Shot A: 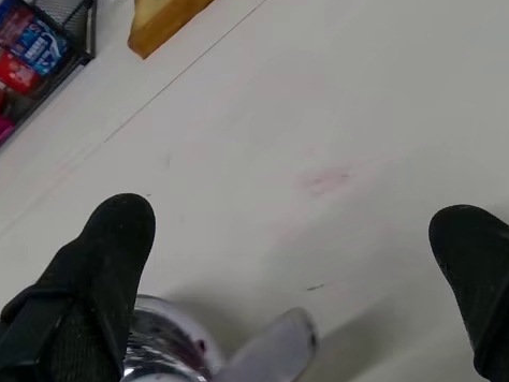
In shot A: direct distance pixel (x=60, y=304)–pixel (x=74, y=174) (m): 0.28
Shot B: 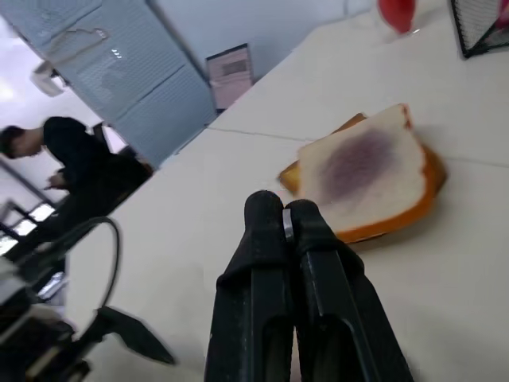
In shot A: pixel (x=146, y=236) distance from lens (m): 0.10
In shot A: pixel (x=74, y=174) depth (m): 0.32
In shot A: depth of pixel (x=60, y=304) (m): 0.06
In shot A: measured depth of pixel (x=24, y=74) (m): 0.48
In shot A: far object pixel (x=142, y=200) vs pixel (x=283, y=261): pixel (x=283, y=261)
